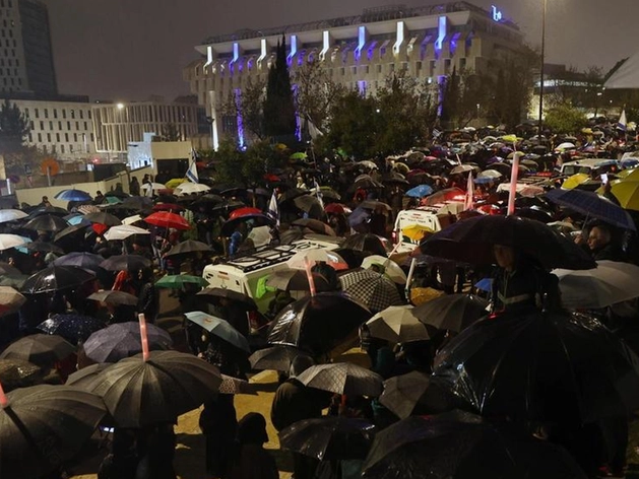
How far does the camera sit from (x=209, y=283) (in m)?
9.72

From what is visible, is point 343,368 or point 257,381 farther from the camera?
point 257,381

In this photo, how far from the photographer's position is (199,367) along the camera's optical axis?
505 centimetres

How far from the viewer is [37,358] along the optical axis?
6.81m

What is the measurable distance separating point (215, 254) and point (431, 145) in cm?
3226

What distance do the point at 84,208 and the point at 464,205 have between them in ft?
41.7

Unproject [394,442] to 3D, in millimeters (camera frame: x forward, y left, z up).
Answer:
(2924, -366, -986)

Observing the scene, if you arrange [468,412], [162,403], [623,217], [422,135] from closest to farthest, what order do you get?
[468,412] → [162,403] → [623,217] → [422,135]

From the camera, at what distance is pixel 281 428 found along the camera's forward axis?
200 inches

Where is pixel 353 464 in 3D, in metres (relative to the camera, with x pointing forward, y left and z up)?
(3.94, -0.22, -1.45)

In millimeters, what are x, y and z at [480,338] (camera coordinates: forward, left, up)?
(3314, -895, -554)

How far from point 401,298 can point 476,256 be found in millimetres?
1683

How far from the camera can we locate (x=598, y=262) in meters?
5.48

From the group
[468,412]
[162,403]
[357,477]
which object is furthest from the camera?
[162,403]

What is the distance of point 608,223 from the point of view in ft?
19.9

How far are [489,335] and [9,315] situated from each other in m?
7.38

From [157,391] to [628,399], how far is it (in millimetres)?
3228

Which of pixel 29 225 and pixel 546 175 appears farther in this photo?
pixel 546 175

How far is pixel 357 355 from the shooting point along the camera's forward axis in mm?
9431

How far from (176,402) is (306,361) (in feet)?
3.81

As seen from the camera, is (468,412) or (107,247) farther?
(107,247)

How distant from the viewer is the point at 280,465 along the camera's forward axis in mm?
6567

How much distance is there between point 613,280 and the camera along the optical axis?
4.94 metres
